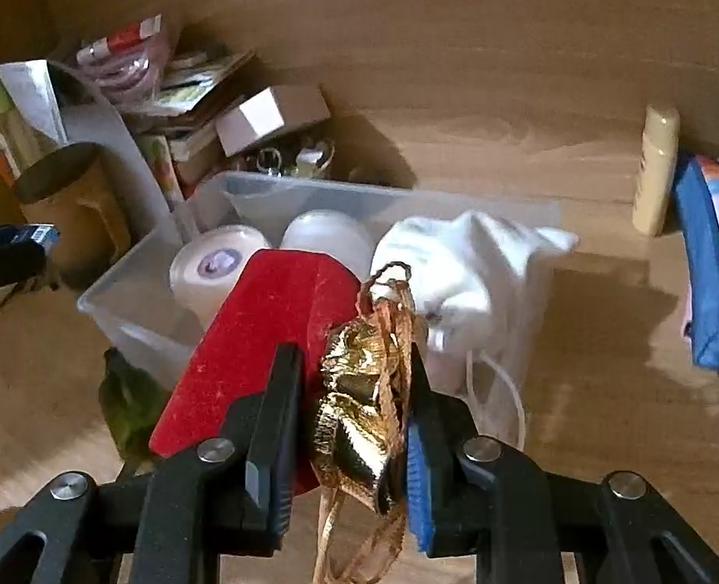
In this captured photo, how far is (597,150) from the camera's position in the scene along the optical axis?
34.0 centimetres

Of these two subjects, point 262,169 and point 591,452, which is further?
point 262,169

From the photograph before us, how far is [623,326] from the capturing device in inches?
10.89

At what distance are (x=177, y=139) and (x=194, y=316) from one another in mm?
149

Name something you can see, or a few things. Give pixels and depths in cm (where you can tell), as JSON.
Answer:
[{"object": "white containers", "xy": [216, 264], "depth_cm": 28.6}, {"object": "red pouch", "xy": [256, 346], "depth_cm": 12.5}, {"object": "cream tube", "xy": [657, 167], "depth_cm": 28.4}, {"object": "bin", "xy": [115, 314]}]

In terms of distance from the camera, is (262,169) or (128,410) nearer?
(128,410)

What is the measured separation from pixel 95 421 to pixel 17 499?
0.085 m

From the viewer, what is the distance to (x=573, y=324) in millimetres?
287

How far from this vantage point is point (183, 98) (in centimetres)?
34.2

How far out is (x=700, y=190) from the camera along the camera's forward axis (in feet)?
0.850

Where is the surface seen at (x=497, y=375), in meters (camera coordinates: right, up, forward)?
(0.054, -0.034, 0.183)

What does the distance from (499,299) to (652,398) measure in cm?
13.5

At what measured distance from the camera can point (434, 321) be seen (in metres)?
0.201

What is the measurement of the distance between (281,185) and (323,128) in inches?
4.46

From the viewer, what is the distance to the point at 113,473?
0.257m

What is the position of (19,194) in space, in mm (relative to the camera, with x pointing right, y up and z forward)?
(-291, 77, 331)

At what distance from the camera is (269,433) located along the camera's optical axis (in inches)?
3.19

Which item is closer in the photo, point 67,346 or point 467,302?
point 467,302
